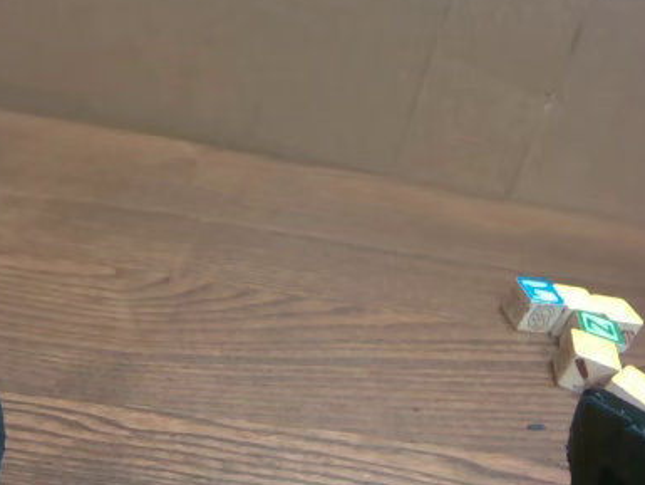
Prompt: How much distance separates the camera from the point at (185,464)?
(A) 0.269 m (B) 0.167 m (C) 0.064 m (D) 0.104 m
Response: A

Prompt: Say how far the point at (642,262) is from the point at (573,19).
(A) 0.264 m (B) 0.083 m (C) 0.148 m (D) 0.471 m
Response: A

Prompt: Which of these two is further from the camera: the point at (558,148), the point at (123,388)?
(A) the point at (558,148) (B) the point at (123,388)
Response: A

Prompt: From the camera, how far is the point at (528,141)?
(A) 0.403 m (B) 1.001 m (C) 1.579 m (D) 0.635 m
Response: D

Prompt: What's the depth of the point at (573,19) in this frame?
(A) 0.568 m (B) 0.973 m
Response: A

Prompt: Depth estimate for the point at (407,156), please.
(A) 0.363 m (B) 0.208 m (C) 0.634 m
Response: C

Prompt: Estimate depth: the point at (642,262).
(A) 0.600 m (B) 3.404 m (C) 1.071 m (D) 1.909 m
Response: A

